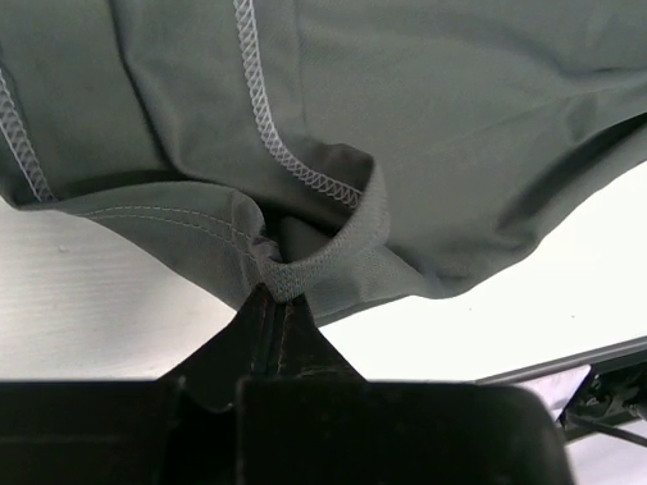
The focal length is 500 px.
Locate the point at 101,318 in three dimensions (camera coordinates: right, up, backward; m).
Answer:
(-0.090, -0.031, -0.201)

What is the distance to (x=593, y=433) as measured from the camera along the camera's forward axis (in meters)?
0.51

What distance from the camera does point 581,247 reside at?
32.7 cm

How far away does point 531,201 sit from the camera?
0.27 m

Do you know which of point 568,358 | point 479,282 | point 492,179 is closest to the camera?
point 492,179

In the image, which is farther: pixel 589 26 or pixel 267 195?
pixel 589 26

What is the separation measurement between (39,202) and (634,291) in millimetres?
405

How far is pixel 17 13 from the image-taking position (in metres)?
0.14

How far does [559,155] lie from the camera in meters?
0.27

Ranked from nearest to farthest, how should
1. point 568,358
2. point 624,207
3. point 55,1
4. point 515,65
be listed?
point 55,1 → point 515,65 → point 624,207 → point 568,358

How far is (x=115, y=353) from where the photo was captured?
212 mm

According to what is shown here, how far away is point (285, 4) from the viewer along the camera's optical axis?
166 millimetres

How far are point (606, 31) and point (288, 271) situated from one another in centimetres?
20.6

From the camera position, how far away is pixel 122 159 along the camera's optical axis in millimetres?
172

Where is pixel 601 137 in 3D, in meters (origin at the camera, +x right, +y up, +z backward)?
(0.147, 0.056, -0.272)

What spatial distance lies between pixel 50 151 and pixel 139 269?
0.188 ft

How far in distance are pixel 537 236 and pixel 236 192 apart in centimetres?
18.1

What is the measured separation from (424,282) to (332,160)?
9.1 cm

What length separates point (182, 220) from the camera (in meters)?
0.17

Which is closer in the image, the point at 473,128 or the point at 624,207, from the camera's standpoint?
the point at 473,128

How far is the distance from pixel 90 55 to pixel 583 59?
0.22 m

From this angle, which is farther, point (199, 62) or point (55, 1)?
point (199, 62)

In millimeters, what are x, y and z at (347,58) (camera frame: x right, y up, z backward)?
(9, 70, -191)
